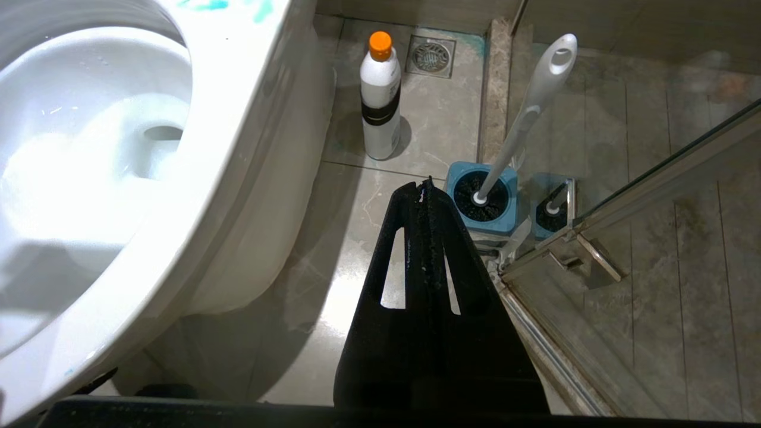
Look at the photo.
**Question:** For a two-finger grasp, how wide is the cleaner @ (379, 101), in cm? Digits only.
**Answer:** 6.3

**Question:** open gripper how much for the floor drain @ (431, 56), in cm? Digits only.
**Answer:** 10.0

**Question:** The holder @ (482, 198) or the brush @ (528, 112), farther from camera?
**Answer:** holder

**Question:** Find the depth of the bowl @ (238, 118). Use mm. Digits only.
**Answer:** 321

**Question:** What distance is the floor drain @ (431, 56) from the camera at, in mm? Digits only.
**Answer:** 843

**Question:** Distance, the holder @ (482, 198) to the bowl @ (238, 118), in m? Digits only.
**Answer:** 0.365

